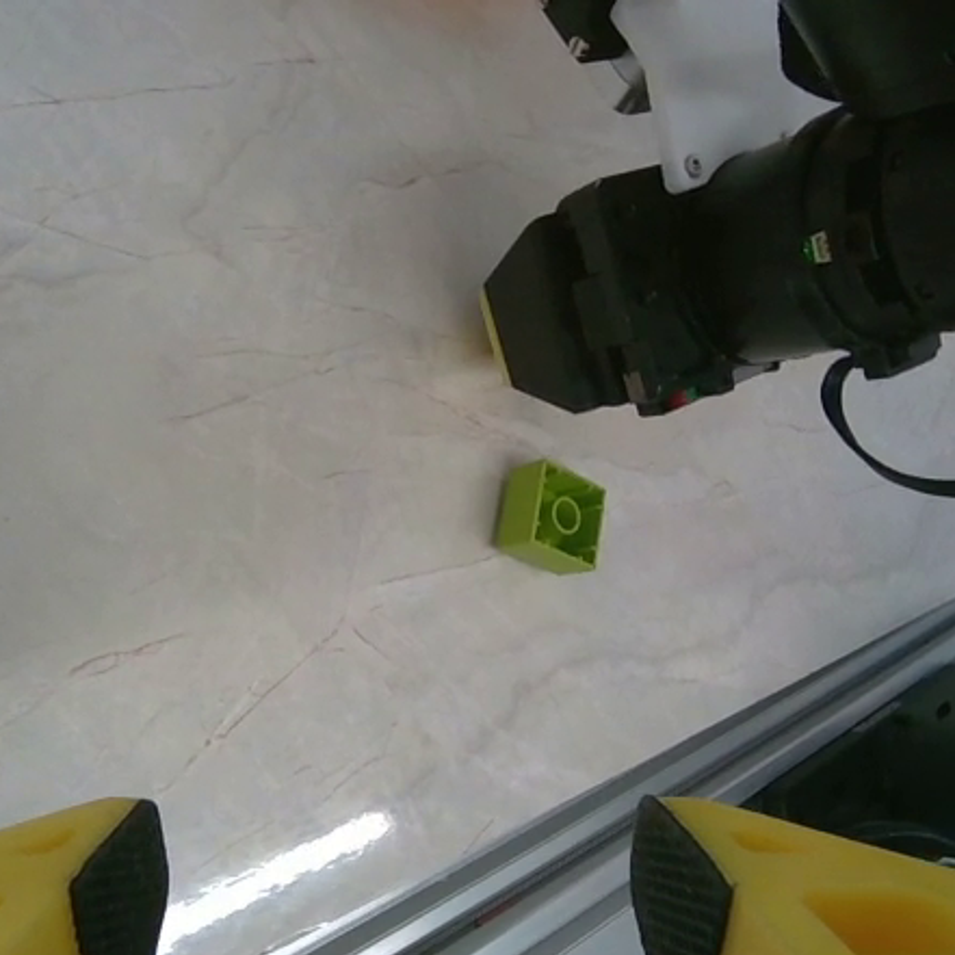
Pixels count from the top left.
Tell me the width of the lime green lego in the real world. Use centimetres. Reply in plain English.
The lime green lego: about 3.7 cm.
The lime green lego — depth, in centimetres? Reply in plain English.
Maybe 29.9 cm.
